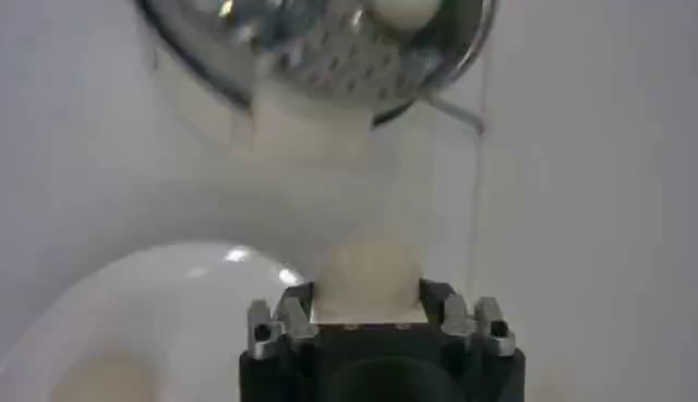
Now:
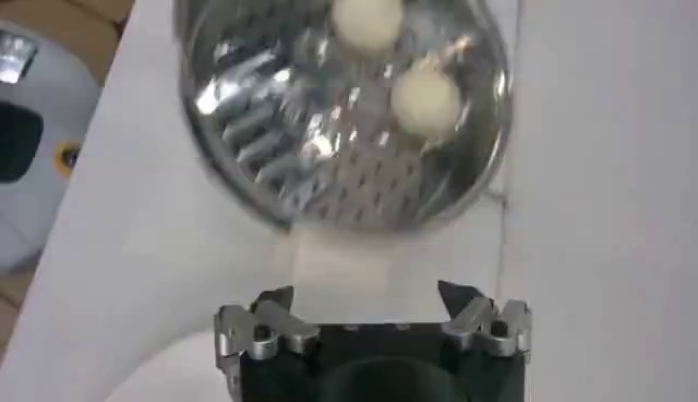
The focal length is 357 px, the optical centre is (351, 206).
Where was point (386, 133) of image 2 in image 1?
[360, 13]
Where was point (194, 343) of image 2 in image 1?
[148, 259]
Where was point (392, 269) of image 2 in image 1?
[366, 189]
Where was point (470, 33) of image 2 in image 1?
out of view
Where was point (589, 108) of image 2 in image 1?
[568, 19]
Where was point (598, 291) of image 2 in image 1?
[575, 200]
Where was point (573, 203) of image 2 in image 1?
[550, 118]
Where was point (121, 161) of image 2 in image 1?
[44, 51]
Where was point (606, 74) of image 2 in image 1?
out of view
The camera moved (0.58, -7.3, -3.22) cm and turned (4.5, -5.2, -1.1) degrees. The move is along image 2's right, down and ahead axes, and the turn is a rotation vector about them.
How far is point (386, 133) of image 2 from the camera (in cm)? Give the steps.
Same point in image 1: (360, 13)
Lens distortion: small
Without the rotation = (360, 13) rotated by (-4.5, 5.2, 1.1) degrees = (395, 47)
Disparity in y = 47 - 133 = -86 px
Pixels from centre = 47 - 206 = -159 px
Depth = (focal length * move down - pixels from centre * move ahead) / disparity = (357 * (-7.3) - (-159) * (-3.22)) / (-86) = (-2606.1 - 511.98) / (-86) = -3118.08 / (-86) = 36.3 cm
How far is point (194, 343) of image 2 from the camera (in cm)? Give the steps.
Same point in image 1: (148, 259)
Lens distortion: small
Without the rotation = (148, 259) rotated by (-4.5, 5.2, 1.1) degrees = (185, 281)
Disparity in y = 281 - 343 = -62 px
Pixels from centre = 281 - 206 = 75 px
Depth = (focal length * move down - pixels from centre * move ahead) / disparity = (357 * (-7.3) - 75 * (-3.22)) / (-62) = (-2606.1 - (-241.5)) / (-62) = -2364.6 / (-62) = 38.1 cm
